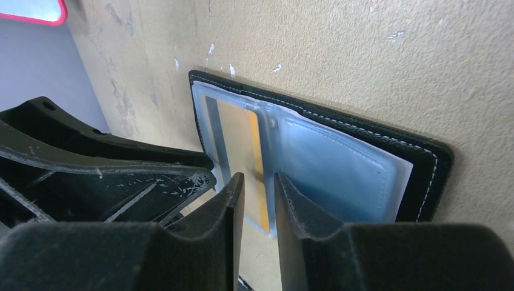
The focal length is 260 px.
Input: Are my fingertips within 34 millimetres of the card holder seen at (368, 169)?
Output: no
